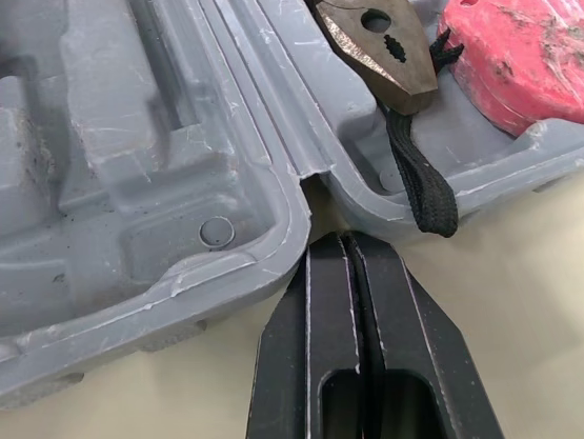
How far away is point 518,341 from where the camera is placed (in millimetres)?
92

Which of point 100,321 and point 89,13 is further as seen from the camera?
point 89,13

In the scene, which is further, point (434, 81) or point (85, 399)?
point (434, 81)

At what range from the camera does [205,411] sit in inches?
3.31

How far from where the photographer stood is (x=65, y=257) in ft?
0.312

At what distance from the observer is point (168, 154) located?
9.9 cm

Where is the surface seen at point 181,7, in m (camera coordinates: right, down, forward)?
(-0.032, -0.060, 0.118)

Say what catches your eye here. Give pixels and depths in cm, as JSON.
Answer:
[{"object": "pink plastic tape measure", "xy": [540, 41], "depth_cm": 10.9}]

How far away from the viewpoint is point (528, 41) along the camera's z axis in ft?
0.358

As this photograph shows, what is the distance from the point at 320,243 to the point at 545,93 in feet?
0.230

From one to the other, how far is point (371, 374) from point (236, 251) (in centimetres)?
3.5

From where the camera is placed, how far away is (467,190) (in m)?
0.093

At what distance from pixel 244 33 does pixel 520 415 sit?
0.114 meters

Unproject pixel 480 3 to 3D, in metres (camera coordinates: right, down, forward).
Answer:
(0.054, -0.062, 0.116)

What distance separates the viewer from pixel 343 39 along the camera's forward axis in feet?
0.366

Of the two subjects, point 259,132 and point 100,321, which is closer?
point 100,321

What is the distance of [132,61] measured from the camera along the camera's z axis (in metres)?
0.108

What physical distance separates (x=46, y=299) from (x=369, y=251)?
72 millimetres
